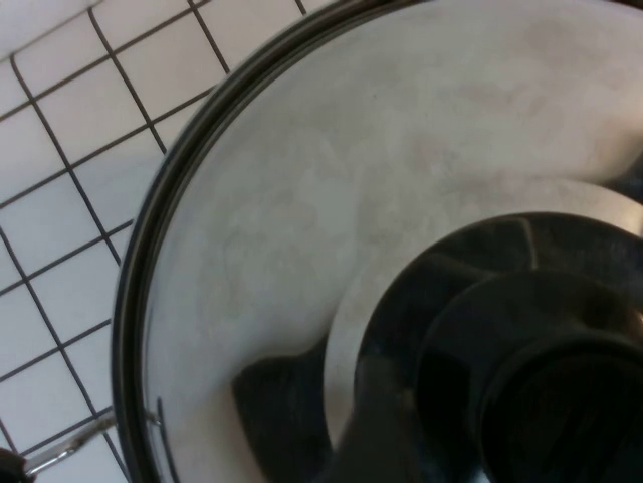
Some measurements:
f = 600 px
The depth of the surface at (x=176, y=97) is 34.5 centimetres.
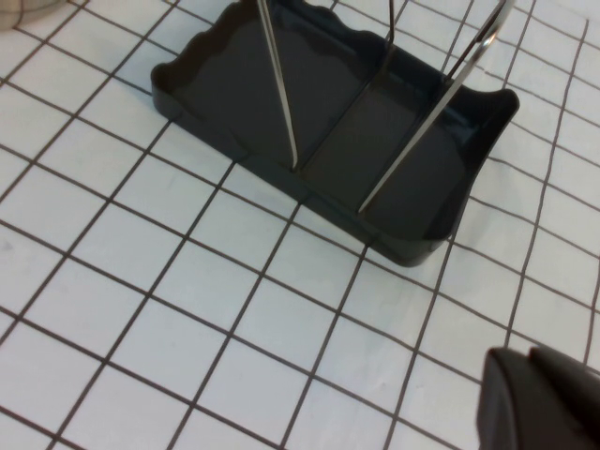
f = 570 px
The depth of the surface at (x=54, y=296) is 30.0 centimetres.
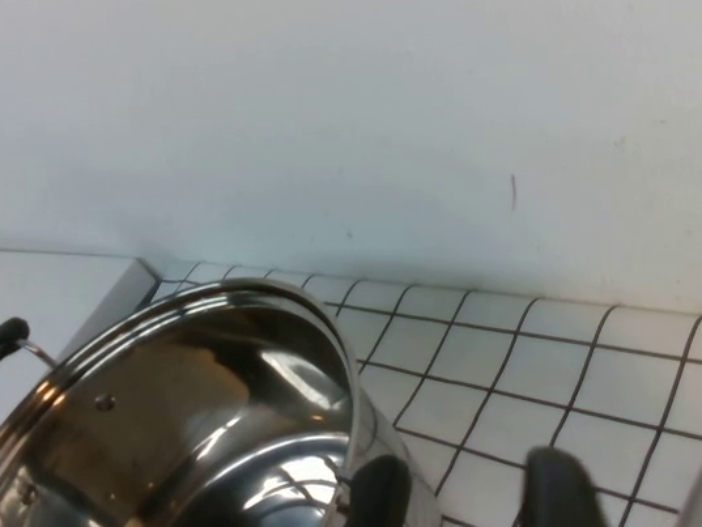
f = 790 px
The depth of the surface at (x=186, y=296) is 43.6 centimetres.
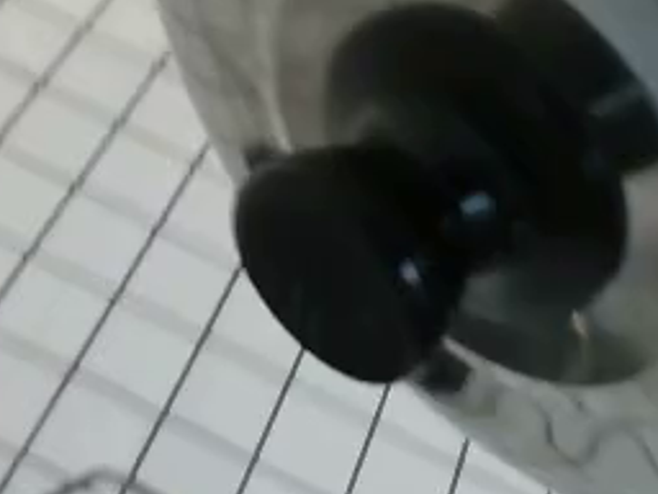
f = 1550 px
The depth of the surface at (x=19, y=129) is 70.1 centimetres.
